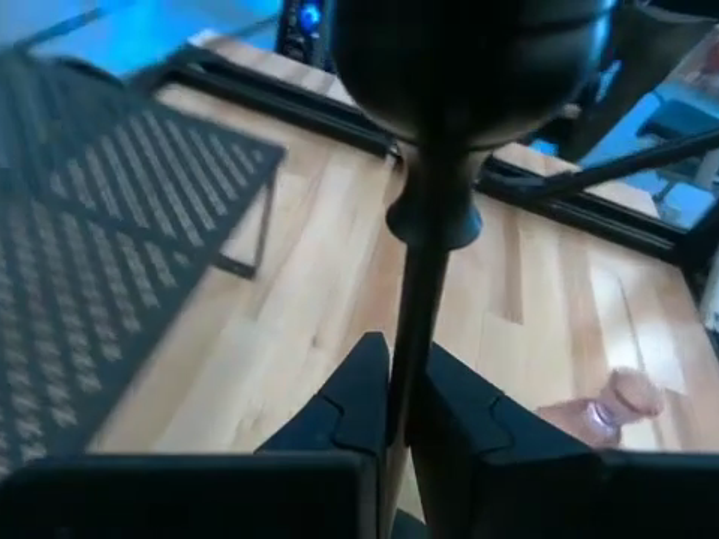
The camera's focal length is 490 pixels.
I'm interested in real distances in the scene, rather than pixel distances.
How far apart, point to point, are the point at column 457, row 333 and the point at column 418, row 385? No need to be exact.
Roughly 16 inches
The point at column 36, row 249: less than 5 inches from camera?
No
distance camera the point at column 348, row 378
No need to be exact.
Roughly 3 inches
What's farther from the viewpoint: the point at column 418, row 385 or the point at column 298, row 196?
The point at column 298, row 196
